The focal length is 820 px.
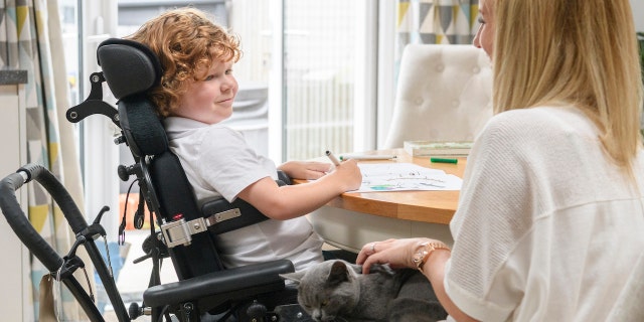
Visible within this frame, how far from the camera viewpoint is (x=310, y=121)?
3842mm

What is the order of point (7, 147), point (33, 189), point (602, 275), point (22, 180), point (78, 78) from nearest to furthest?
point (602, 275)
point (22, 180)
point (7, 147)
point (33, 189)
point (78, 78)

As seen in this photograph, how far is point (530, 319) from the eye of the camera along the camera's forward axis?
1.03 metres

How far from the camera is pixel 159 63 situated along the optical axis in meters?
1.62

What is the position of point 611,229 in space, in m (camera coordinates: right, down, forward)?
(0.35, 0.08, 1.00)

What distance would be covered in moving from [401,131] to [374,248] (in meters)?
1.68

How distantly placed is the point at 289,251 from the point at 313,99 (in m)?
2.11

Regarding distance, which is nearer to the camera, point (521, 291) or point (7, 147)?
point (521, 291)

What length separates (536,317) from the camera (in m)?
1.02

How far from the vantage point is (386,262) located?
1.41 m

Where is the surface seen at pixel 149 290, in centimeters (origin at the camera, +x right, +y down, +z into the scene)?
(-32, 24, 151)

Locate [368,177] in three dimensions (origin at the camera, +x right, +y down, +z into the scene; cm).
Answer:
(11, 4, 200)

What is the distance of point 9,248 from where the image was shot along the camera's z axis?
2254 mm

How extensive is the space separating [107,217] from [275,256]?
1846 millimetres

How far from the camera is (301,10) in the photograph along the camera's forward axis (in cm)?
378

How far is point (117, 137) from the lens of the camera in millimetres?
1686

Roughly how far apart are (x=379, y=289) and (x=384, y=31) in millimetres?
2606

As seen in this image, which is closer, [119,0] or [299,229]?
[299,229]

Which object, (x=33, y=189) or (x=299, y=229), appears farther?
(x=33, y=189)

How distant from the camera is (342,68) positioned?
3.91m

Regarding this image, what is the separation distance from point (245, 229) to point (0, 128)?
883mm

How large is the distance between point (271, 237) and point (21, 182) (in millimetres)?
519

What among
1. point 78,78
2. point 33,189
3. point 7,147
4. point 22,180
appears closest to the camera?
point 22,180
